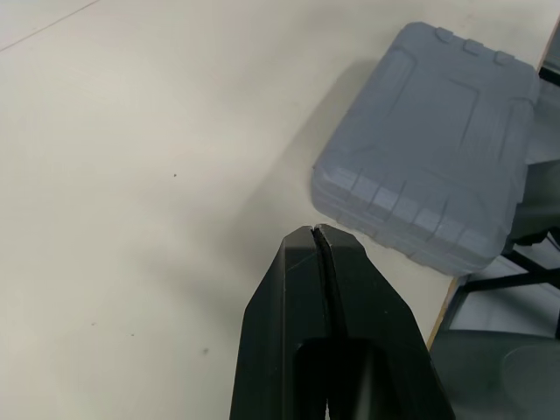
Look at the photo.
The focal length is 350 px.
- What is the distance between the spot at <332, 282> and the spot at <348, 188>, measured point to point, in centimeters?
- 14.0cm.
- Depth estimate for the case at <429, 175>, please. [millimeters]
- 206mm.
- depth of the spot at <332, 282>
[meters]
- 0.067m.
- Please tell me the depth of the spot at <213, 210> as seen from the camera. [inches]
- 8.9in.
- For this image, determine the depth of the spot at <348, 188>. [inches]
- 7.9in.
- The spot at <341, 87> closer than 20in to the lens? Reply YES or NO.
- YES.
